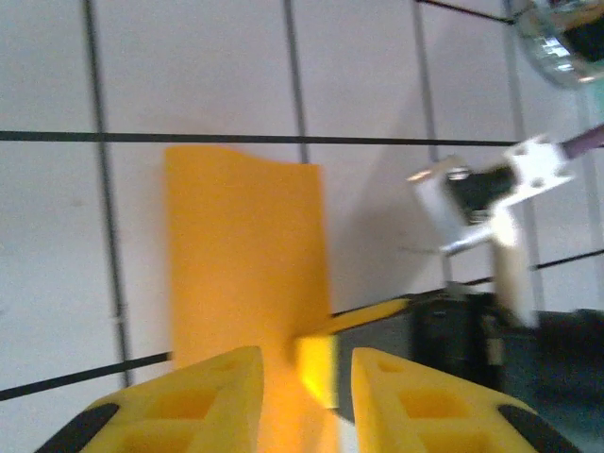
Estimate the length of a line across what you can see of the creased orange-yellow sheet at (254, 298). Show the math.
Physical size ≈ 8.3 cm
Edge pixels: (171, 304), (328, 294)
Apparent size = √((328 - 171)² + (304 - 294)²) = 157 px
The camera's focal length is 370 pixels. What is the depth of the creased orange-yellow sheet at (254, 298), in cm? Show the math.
Depth = focal length × physical size / apparent size = 370 × 8.3 / 157 = 19.6 cm
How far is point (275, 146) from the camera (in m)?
0.199
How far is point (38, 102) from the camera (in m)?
0.152
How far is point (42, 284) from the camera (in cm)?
14.9
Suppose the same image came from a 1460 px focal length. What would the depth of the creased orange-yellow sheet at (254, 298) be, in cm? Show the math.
Depth = focal length × physical size / apparent size = 1460 × 8.3 / 157 = 77.2 cm
